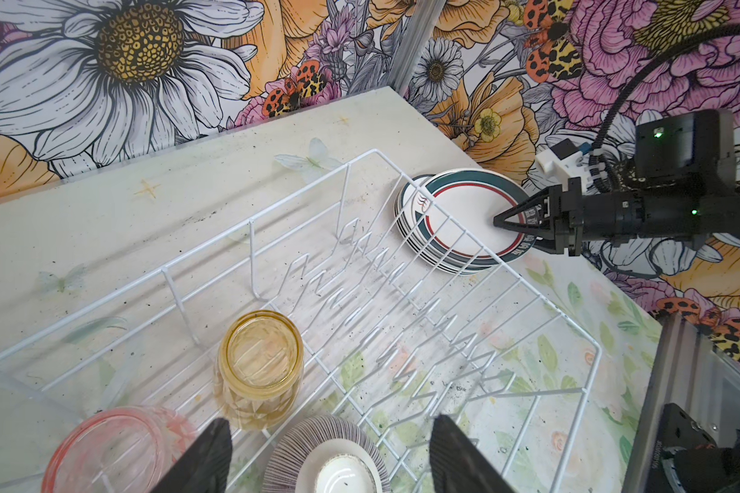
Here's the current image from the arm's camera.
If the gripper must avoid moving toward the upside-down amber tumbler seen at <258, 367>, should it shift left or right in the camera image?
Right
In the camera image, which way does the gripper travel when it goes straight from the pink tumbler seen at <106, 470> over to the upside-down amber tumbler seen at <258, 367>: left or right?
Right
